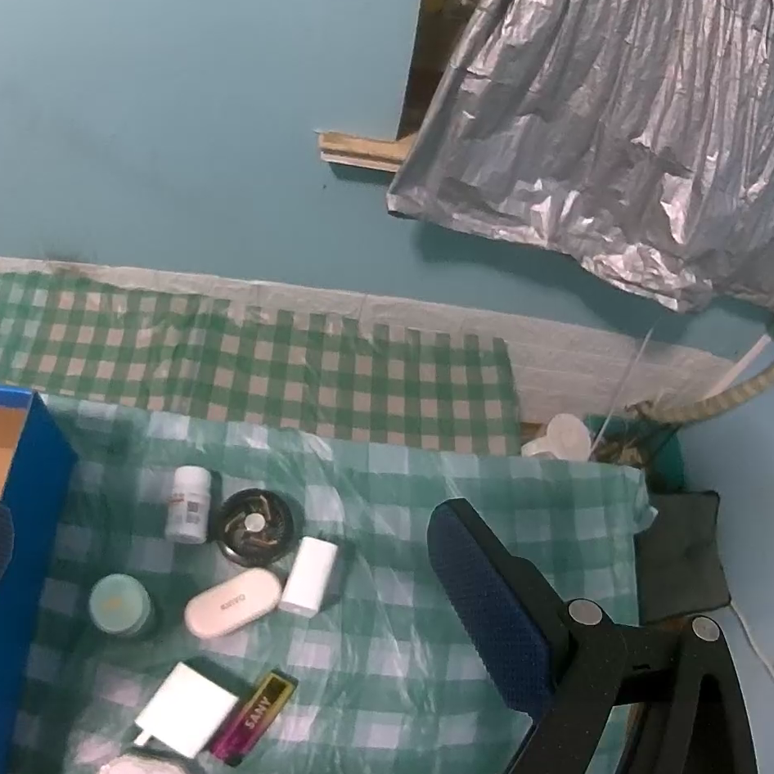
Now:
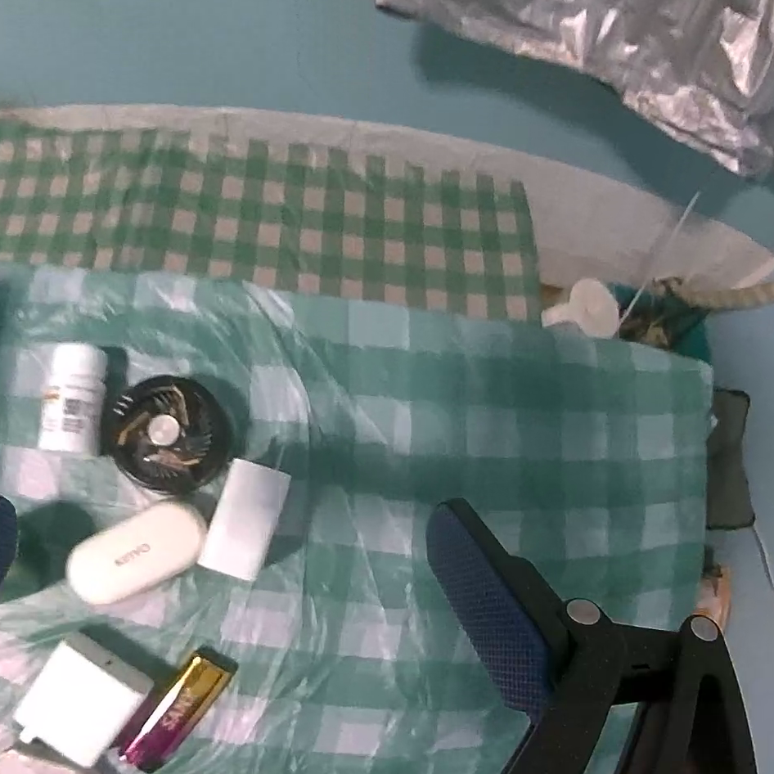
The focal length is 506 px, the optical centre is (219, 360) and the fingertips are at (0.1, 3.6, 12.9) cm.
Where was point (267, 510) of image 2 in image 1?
[324, 572]
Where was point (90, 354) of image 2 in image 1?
[203, 474]
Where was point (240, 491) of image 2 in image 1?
[307, 559]
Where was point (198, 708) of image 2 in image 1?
[270, 714]
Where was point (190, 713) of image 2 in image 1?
[264, 717]
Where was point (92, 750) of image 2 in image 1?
[194, 748]
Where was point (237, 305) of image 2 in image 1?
[296, 446]
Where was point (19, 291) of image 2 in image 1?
[140, 428]
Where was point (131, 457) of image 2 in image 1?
[231, 540]
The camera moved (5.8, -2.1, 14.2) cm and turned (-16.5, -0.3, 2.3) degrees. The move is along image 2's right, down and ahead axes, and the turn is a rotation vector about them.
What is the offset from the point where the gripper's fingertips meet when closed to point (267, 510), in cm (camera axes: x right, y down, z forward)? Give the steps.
In image 1: (324, 572)
Lens distortion: too large to triangulate
Depth by eye ≈ 21.0 cm
Right of the camera ≈ 2.1 cm
Down from the camera ≈ 6.4 cm
From the fingertips = (right, down, depth) − fingertips = (2.1, 6.4, 21.0) − (0.1, 3.6, 12.9) = (2.0, 2.8, 8.1) cm
Would the fingertips close on that exact spot? no
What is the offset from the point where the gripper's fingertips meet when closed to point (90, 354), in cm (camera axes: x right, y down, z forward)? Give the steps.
In image 1: (203, 474)
Lens distortion: small
With the camera's turn undone = (203, 474) rotated by (16.5, 0.3, -2.3) degrees = (208, 327)
Parallax in x = 208 − 90 = 118 px
Pixels from centre = 208 − 219 = -11 px
Depth = (focal length × move right − pixels from centre × move ahead) / parallax = (506 × 5.8 − (-11) × 14.2) / 118 = (2934.8 − (-156.2)) / 118 = 3091 / 118 = 26.2 cm
Right of the camera ≈ -6.9 cm
Down from the camera ≈ -0.3 cm
From the fingertips = (right, down, depth) − fingertips = (-6.9, -0.3, 26.2) − (0.1, 3.6, 12.9) = (-7.0, -3.9, 13.3) cm
Would the fingertips close on that exact spot? no
